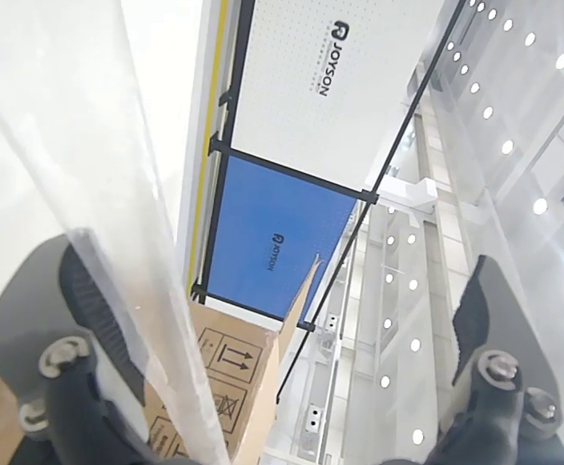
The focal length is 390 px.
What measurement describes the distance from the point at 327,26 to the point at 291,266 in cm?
172.6

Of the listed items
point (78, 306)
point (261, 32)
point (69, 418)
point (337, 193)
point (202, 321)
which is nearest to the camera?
point (69, 418)

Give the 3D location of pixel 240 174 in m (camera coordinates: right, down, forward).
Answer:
(-0.281, -0.405, 2.669)

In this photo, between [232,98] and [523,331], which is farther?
[232,98]

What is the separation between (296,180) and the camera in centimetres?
260.2

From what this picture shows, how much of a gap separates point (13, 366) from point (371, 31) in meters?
2.246

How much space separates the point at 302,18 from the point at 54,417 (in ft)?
7.454

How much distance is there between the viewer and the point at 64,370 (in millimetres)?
76

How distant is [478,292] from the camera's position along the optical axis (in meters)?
0.106

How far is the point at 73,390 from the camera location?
0.240ft

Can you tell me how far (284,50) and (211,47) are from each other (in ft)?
1.326

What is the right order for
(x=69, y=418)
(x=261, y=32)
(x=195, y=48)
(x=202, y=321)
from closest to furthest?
1. (x=69, y=418)
2. (x=202, y=321)
3. (x=195, y=48)
4. (x=261, y=32)

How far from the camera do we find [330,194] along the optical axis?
260.9cm

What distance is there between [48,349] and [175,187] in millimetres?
373

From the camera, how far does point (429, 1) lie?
184.5cm

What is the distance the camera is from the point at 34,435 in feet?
0.246

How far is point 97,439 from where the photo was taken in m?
0.067

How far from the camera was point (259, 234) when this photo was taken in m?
2.958

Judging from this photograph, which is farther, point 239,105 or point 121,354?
point 239,105

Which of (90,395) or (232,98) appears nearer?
(90,395)

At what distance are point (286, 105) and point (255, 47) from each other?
360 mm

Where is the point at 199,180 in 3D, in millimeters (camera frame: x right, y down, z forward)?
(-554, -355, 2622)

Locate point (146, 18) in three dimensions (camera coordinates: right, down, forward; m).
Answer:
(-0.095, -0.150, 0.267)
